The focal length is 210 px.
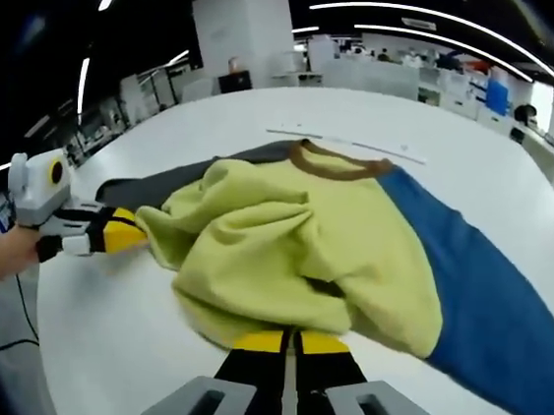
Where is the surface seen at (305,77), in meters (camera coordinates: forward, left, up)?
(2.455, -0.363, 1.804)

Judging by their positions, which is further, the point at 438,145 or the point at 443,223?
the point at 438,145

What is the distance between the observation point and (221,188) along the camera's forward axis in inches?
5.78

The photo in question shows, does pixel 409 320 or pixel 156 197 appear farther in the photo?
pixel 156 197

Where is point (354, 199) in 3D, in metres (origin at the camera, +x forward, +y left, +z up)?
(0.198, -0.077, 0.009)

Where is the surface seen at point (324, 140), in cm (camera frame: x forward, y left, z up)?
(32.5, -7.6, 11.2)

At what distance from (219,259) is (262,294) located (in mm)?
32

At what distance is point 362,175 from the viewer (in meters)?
0.225

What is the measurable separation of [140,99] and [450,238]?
593.9 cm

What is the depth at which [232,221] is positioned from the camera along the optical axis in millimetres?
131

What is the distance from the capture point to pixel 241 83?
91.08 inches

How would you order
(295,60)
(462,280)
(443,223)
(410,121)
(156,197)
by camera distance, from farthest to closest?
(295,60), (410,121), (156,197), (443,223), (462,280)

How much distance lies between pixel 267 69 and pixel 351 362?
3143 millimetres

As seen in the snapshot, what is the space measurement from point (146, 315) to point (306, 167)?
0.233 meters

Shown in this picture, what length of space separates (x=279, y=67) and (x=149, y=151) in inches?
96.91

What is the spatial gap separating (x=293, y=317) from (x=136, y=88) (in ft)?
19.430

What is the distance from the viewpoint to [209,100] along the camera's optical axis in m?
1.037

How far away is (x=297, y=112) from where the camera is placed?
0.480 meters

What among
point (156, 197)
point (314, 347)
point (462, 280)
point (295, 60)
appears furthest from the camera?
point (295, 60)

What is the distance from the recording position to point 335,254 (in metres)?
0.127

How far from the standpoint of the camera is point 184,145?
43.9 cm

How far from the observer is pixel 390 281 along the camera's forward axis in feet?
0.390

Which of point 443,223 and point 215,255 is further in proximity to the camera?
point 443,223
